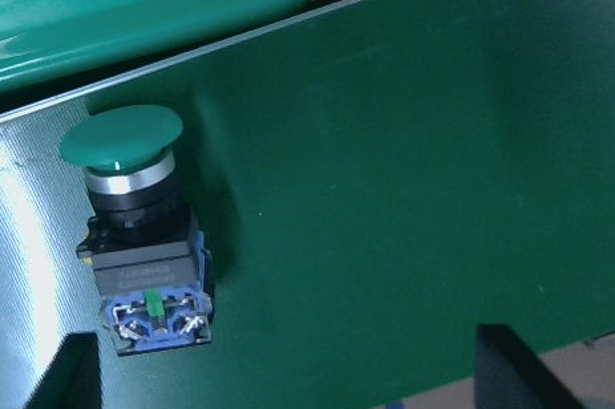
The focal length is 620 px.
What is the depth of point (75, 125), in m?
0.213
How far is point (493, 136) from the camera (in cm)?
21.6
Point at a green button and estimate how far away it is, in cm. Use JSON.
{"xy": [121, 138], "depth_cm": 18.5}
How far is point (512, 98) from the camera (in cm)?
21.4
